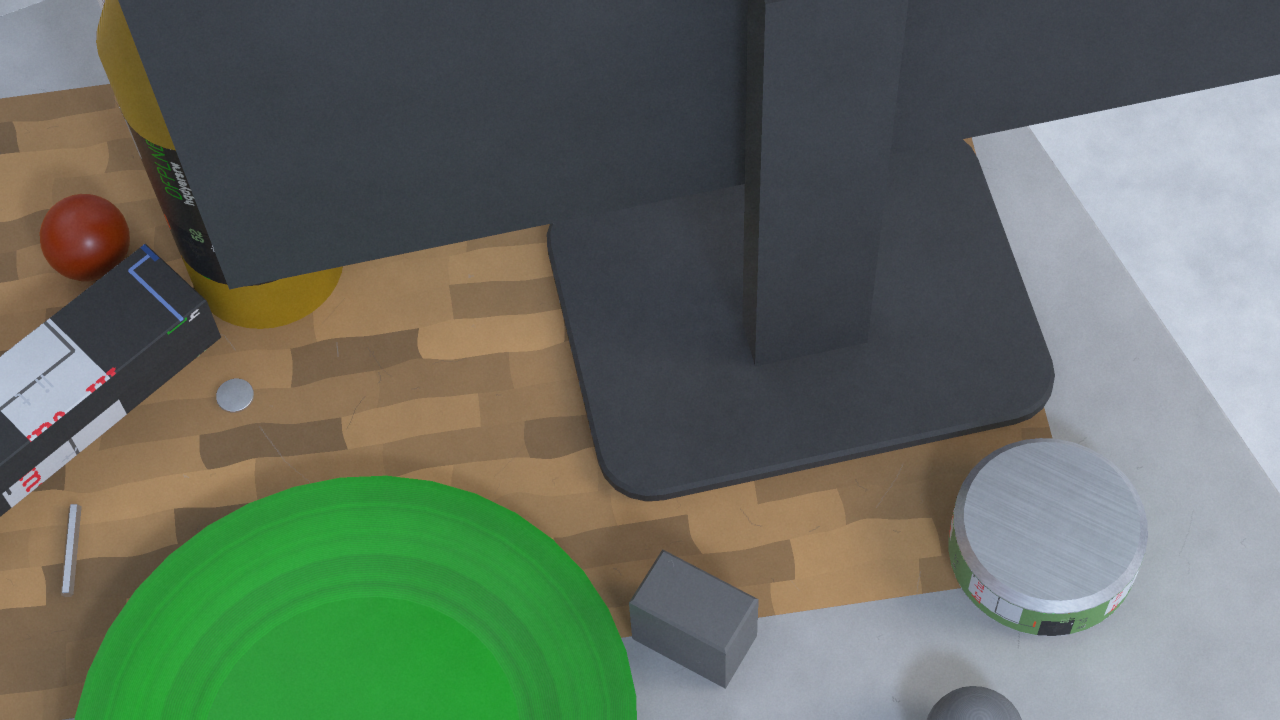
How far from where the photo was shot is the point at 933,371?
1009mm

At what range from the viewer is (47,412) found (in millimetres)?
984

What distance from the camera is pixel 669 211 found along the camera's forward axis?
1058 millimetres

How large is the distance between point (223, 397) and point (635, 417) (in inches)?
7.81

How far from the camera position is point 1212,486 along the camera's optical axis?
38.86 inches

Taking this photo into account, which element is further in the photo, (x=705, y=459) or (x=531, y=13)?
(x=705, y=459)

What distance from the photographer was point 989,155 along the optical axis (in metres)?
1.08

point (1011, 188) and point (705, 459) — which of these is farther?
point (1011, 188)

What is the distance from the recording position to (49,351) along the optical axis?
1000mm

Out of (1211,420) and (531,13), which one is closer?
(531,13)

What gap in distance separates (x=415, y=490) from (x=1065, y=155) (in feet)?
3.66

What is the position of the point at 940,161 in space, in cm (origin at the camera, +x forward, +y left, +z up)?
(106.8, -15.0, 9.9)

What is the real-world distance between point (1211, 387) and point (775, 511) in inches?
36.96

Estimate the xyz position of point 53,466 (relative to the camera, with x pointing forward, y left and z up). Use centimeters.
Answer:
(100.4, 27.5, -5.0)

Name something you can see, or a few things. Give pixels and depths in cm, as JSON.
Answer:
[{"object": "ball", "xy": [84, 237], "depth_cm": 102.8}, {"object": "monitor", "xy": [671, 116], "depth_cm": 87.1}]

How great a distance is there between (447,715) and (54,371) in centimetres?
24.7

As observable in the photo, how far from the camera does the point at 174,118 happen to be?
802 millimetres

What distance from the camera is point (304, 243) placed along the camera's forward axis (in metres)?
0.89
